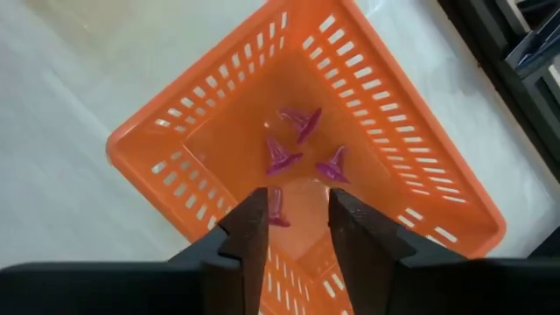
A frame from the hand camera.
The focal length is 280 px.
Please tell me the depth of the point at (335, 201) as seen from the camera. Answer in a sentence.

It's roughly 3.9 inches from the lens.

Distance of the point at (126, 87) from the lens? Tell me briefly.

About 6.2 inches.

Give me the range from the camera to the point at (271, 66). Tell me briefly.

Depth: 6.4 inches.

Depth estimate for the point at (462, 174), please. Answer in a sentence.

The depth is 5.2 inches.

